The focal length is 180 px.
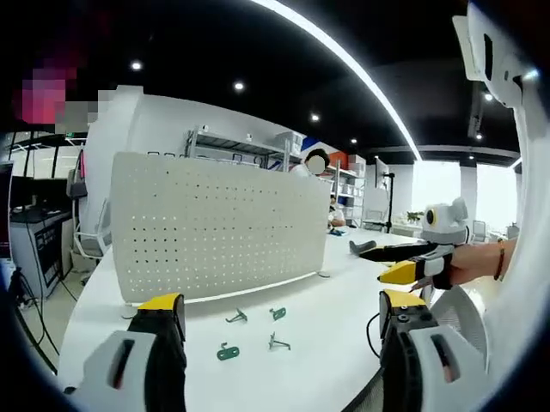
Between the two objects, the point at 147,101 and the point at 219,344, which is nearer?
the point at 219,344

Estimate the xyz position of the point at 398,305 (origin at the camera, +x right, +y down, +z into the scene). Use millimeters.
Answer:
(66, 53, 75)

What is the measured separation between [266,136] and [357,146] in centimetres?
314.3

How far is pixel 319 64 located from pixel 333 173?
2.582 metres

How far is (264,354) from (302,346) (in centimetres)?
8.1

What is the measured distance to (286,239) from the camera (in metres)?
0.589

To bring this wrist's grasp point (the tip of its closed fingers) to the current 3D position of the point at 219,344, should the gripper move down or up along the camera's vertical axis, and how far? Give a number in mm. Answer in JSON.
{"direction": "down", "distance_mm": 218}

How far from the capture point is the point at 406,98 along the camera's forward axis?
2205 mm

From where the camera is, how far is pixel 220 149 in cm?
280.2

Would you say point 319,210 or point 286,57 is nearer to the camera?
point 319,210

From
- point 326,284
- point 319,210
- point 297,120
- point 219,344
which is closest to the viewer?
point 219,344

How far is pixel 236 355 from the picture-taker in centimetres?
25.2

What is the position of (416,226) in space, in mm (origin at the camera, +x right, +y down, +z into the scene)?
(2765, 319, 2905)

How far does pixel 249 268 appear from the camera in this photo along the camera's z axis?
513 millimetres

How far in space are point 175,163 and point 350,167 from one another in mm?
5282

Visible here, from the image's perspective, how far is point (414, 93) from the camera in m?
1.962

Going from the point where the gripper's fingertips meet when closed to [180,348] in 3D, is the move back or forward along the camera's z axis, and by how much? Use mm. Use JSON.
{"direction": "back", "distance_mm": 63}

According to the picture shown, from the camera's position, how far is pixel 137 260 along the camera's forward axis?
0.318m

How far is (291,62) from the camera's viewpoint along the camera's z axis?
1.966 meters

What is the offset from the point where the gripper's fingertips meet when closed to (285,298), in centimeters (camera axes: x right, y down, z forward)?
(2.1, 21.4, 37.7)

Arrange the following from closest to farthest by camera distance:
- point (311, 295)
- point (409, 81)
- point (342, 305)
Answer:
point (342, 305) → point (311, 295) → point (409, 81)

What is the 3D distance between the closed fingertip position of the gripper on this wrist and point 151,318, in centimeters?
8.8

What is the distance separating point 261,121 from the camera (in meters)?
3.255

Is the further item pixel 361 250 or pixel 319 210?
pixel 361 250

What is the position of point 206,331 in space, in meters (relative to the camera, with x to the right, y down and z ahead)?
(-0.158, 0.264, 0.307)

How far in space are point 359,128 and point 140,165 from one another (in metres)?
4.646

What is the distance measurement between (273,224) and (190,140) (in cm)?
245.4
